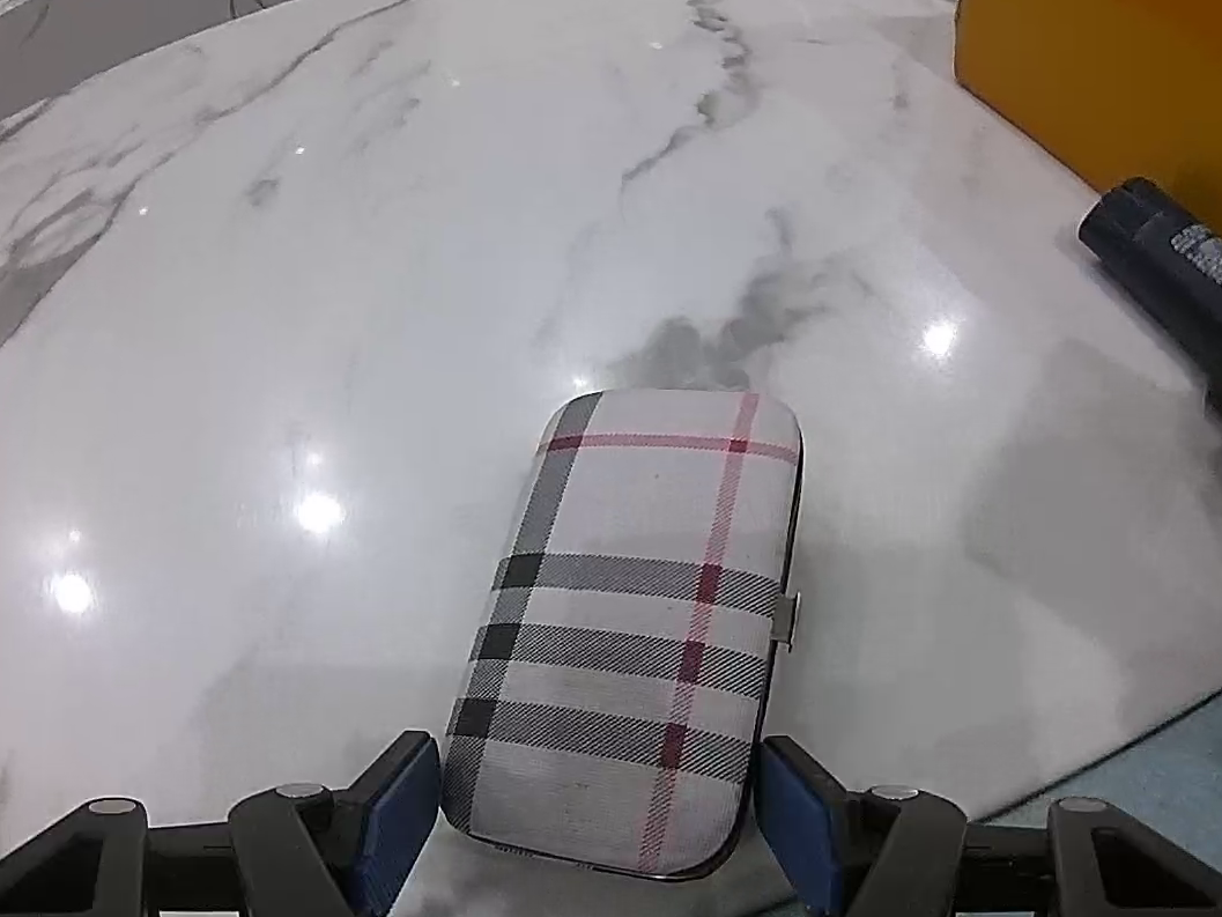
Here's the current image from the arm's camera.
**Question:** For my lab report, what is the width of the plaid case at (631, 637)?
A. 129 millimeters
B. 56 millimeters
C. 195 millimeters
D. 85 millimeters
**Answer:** B.

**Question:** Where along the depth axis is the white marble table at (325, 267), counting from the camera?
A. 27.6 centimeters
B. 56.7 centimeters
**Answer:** A.

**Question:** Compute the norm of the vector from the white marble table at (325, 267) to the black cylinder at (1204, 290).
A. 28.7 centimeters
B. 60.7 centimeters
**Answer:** A.

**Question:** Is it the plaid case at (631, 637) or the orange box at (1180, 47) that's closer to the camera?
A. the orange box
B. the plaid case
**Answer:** B.

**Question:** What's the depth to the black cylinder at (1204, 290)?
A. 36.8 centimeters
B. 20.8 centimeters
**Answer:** B.

